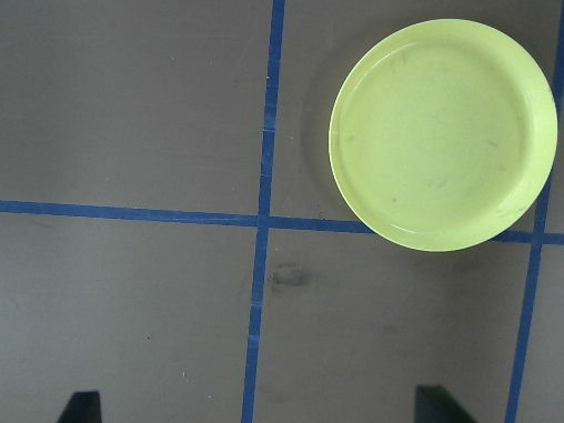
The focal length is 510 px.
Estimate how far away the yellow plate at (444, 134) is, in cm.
40.9
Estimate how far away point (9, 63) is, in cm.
42.0
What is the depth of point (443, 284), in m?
0.445
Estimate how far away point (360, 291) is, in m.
0.446
